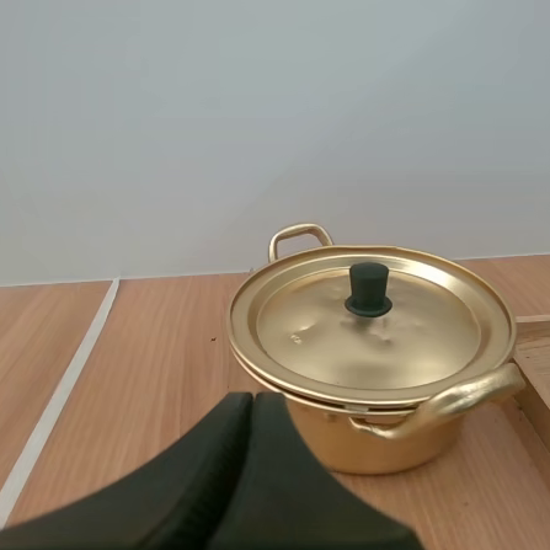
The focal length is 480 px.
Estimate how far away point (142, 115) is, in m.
0.41
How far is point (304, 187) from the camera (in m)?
0.45
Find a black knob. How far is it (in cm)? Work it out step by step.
Location: (368, 289)
Edge pixels: (368, 262), (368, 316)
Apparent span = 316 - 262 = 54 px
True span ~ 3.2 cm
Distance from the camera = focal length * true span / apparent span = 480 * 3.2 / 54 = 28.4 cm
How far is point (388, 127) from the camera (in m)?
0.43
